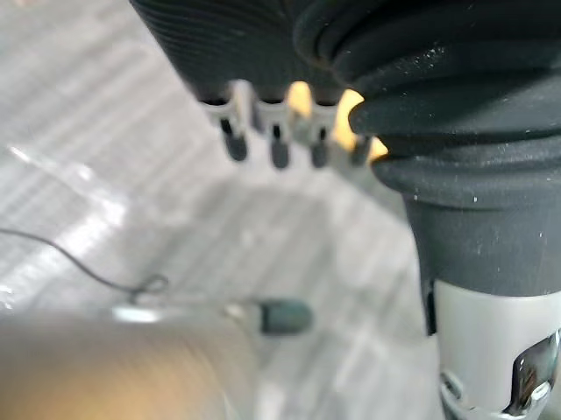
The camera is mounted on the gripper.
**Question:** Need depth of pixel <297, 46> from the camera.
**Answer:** 71mm.

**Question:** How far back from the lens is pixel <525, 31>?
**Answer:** It's 41mm away.

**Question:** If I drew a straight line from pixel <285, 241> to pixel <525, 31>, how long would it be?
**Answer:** 508mm

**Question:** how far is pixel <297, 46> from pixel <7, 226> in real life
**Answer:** It comes to 608mm.

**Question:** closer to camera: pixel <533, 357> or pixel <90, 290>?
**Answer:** Pixel <533, 357>.

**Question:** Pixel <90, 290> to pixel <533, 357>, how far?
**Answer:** Straight line: 547mm.

